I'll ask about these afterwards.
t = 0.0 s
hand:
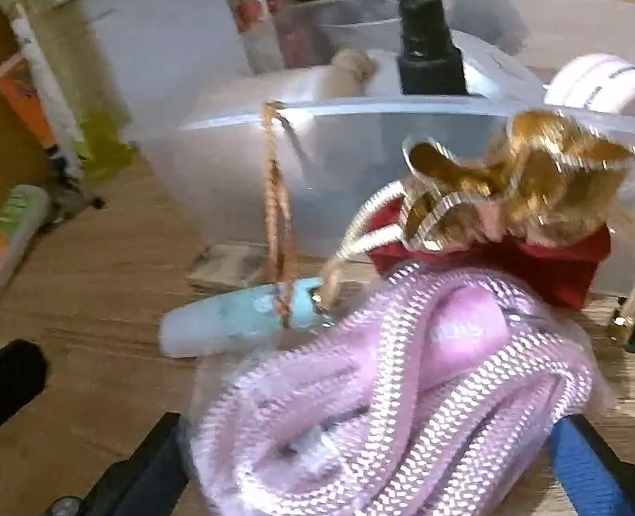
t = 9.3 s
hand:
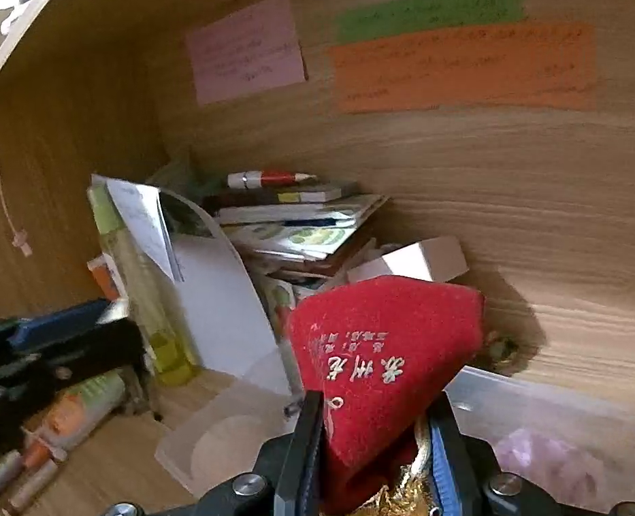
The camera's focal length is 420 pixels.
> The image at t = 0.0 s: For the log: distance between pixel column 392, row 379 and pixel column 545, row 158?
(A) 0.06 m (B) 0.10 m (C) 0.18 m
(A)
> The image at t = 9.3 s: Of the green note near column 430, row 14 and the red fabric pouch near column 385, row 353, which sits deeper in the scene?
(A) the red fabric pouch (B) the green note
(B)
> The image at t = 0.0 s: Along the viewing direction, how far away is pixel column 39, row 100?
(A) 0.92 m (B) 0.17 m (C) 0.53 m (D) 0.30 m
(D)
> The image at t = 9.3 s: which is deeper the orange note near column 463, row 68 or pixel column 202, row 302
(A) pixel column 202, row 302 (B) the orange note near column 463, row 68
(A)
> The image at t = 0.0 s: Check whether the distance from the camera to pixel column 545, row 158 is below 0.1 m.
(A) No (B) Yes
(B)
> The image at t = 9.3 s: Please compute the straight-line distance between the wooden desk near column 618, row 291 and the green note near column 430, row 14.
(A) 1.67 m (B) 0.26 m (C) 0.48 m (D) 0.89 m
(B)
